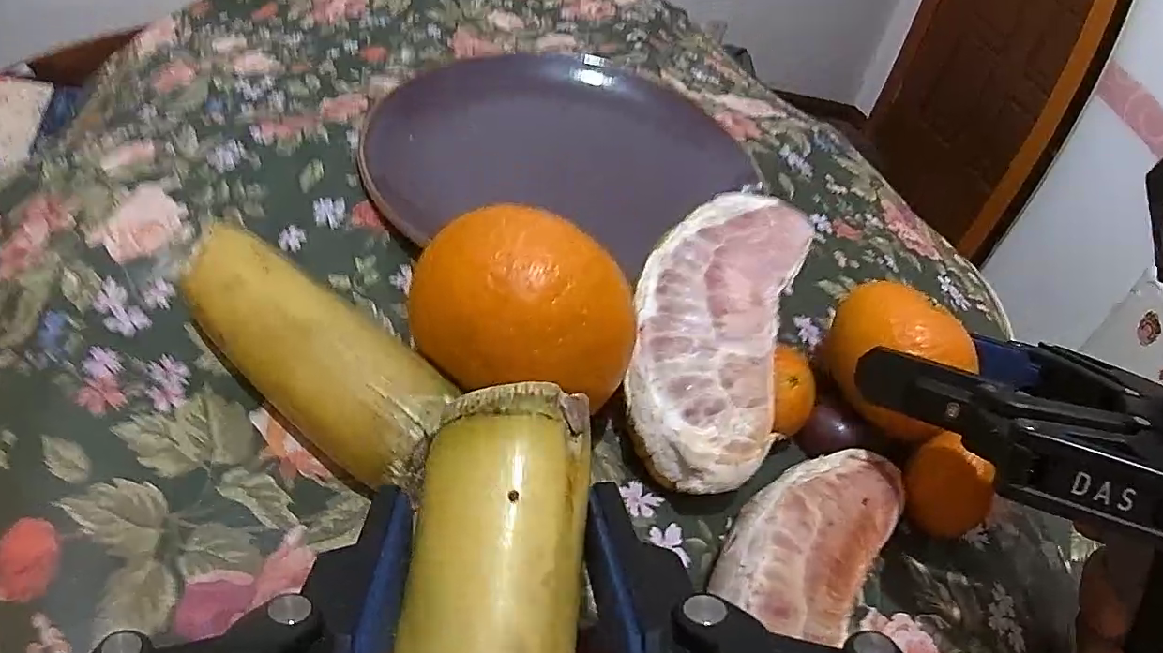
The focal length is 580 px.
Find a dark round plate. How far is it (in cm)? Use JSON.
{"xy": [590, 141], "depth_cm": 28.8}
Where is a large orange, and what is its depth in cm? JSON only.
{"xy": [517, 294], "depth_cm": 13.7}
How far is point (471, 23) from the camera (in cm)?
46.2
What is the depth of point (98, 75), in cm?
45.0
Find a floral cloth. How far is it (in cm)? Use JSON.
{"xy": [42, 471], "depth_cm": 12.2}
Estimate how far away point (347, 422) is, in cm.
14.2
